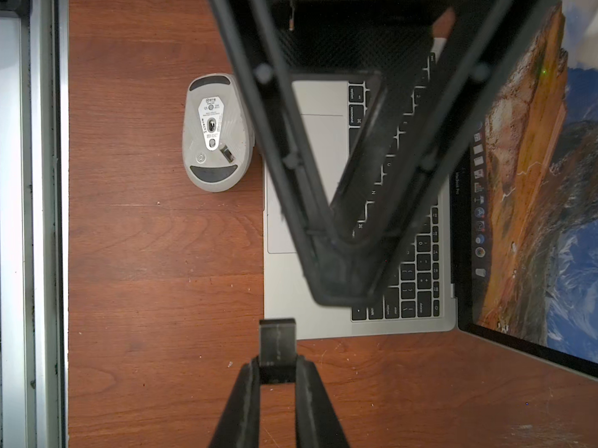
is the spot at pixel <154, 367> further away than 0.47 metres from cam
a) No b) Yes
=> a
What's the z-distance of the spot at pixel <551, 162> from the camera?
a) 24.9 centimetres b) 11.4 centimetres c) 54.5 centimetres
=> a
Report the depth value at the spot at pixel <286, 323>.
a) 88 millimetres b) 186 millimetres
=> a
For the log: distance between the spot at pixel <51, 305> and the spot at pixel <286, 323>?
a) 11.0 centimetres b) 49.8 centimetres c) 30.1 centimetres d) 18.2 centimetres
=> c
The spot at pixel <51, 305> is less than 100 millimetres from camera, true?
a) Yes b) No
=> b
